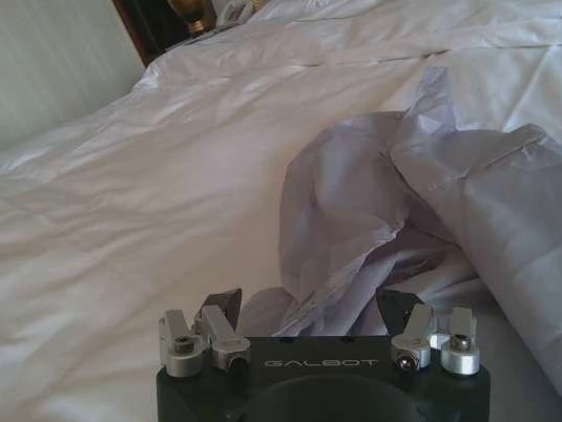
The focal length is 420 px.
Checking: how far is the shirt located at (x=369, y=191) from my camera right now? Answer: 34.7 centimeters
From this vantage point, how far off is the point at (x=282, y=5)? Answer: 172.6 centimeters
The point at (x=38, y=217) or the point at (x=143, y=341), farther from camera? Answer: the point at (x=38, y=217)
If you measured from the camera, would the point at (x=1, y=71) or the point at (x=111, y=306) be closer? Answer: the point at (x=111, y=306)
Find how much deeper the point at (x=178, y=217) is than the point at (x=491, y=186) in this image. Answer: 27.4 centimeters
